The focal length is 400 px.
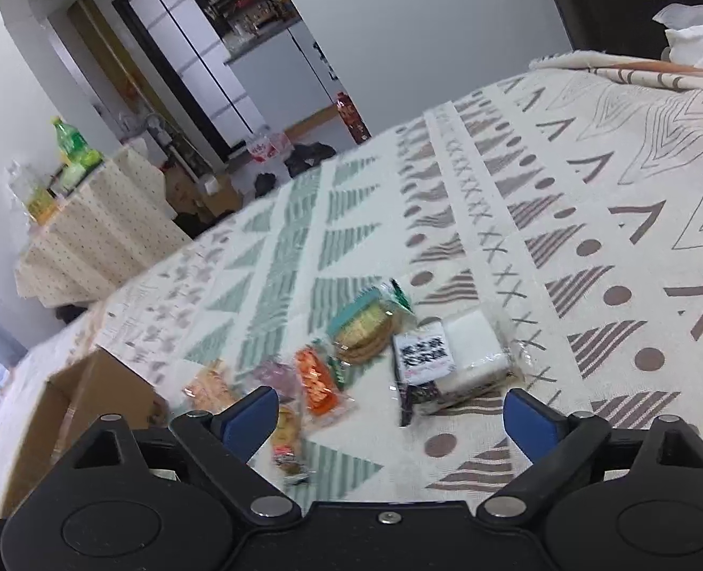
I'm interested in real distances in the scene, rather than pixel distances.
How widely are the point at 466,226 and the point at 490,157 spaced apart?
10.0 centimetres

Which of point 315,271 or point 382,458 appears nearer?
point 382,458

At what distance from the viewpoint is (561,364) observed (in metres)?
0.184

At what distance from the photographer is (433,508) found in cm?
5.5

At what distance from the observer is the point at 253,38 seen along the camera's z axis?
221.7 cm

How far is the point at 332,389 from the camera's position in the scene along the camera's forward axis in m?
0.249

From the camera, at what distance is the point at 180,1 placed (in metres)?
2.332

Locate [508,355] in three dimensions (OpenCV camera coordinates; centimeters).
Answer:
(8.4, 3.7, 19.9)

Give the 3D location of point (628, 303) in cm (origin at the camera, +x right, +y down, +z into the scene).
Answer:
(15.1, 0.9, 18.0)

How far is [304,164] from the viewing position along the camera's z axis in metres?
1.905

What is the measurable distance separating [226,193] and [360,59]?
108.1cm

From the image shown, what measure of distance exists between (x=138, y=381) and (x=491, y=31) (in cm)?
149.2

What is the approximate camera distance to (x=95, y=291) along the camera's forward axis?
885mm

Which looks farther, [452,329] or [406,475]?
[452,329]

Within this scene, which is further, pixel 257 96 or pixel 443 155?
pixel 257 96

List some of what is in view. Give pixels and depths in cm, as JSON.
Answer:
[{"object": "box", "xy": [86, 414], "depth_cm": 26.0}, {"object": "black-and-white pack", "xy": [443, 366], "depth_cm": 19.7}, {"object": "teal biscuit pack", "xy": [368, 326], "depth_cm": 26.7}]

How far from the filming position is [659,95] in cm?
23.4

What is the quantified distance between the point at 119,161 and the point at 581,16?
1.086 metres
